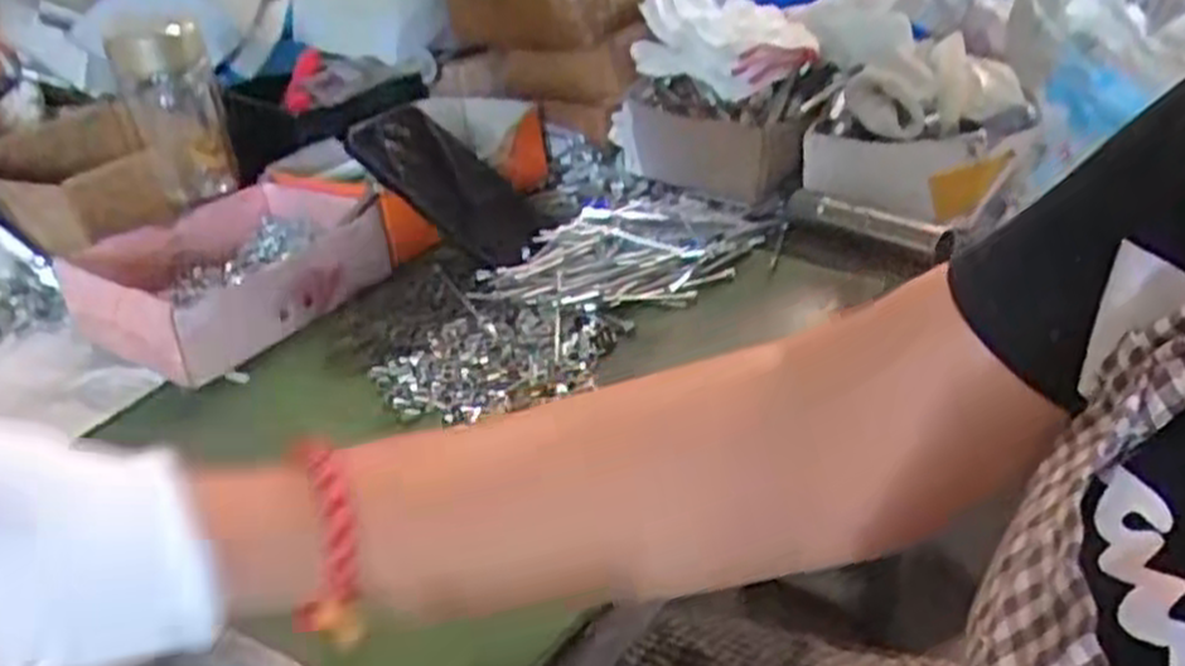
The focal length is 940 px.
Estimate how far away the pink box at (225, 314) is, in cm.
63.9
